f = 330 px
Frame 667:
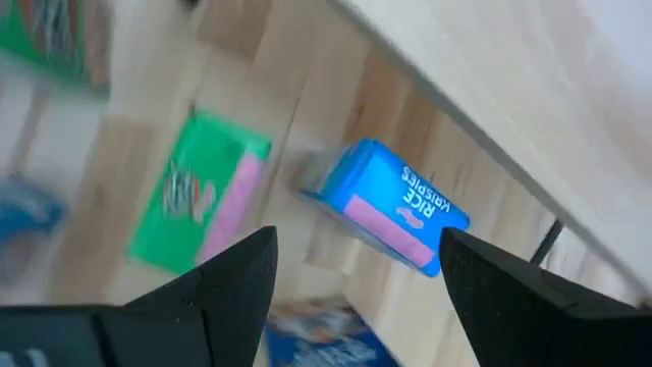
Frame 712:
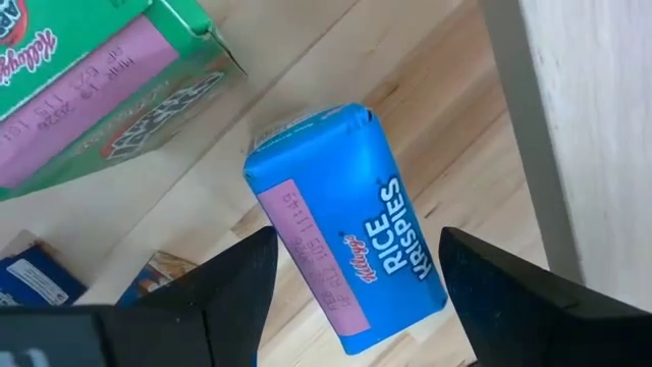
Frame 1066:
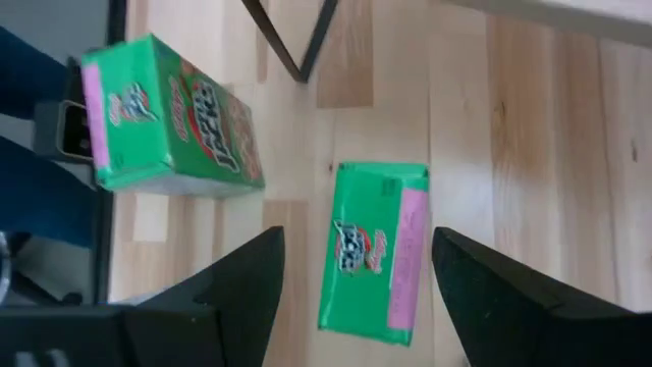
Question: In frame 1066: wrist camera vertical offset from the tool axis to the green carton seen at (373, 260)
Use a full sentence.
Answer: In the wrist view, the vertical jog that puts the tool tip in line with the green carton seen at (373, 260) is 1.7 centimetres down.

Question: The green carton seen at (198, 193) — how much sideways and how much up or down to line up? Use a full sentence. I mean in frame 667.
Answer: To line the gripper up with the green carton seen at (198, 193), it should move 6.5 centimetres left and 0.3 centimetres up.

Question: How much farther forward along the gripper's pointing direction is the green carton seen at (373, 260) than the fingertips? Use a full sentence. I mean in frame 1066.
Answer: The approach depth from the fingertips to the green carton seen at (373, 260) is about 1.4 centimetres.

